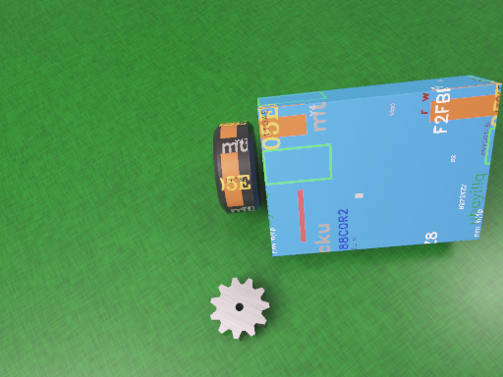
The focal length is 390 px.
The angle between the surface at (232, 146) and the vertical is 85 deg.
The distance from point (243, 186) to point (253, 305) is 10 centimeters.
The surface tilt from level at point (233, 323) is 1 deg.
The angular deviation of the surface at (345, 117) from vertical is 39 deg.
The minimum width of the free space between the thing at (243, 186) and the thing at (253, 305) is 6 centimeters.
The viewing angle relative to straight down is 28 deg.
